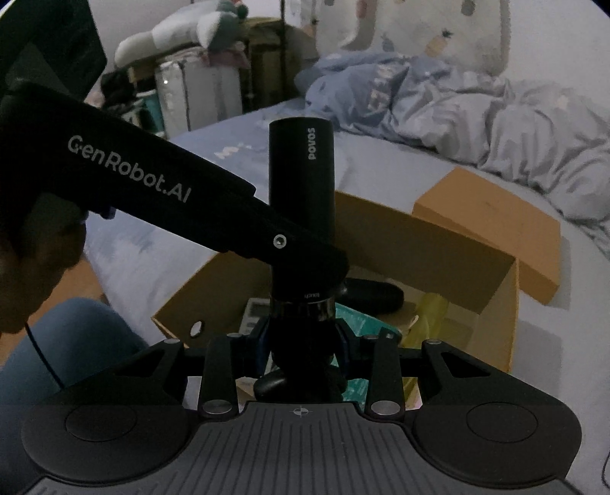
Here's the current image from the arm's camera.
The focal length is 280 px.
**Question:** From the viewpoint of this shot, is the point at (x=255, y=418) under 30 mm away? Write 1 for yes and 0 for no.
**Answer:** 0

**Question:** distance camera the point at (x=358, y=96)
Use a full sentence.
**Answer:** The distance from the camera to the point at (x=358, y=96) is 798 mm.

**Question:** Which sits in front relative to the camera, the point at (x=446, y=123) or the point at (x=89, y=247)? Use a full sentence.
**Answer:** Looking at the point at (x=446, y=123) and the point at (x=89, y=247), the camera sits closer to the point at (x=89, y=247).

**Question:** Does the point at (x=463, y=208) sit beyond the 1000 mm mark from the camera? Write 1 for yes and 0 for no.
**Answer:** 0

